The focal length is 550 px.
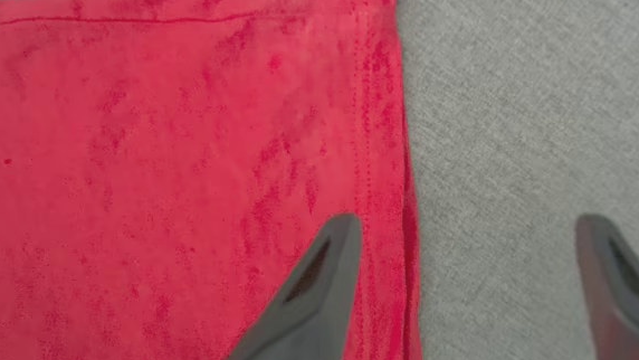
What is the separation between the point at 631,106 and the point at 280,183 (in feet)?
0.461

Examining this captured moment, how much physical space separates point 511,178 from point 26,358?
0.619 ft

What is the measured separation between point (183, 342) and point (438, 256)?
3.83 inches

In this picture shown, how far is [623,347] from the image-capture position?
72mm

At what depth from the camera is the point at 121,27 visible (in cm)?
21.8

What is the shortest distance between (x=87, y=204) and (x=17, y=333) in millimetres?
53

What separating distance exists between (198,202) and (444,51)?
106mm

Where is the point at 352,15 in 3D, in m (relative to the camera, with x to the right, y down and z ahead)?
(0.012, -0.061, 0.207)

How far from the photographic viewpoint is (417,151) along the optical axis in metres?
0.205

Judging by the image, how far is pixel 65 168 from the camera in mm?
220

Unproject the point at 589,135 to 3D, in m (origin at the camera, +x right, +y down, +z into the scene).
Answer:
(0.105, -0.018, 0.199)

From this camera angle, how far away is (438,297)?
0.668ft

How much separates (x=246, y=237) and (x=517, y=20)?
13.2 cm

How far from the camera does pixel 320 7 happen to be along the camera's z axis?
209mm

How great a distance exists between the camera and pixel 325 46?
0.208m

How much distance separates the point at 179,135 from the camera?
8.46 inches

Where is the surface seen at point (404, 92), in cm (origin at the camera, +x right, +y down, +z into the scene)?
(3.2, -3.3, 20.6)

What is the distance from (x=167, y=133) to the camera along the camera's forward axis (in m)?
0.215
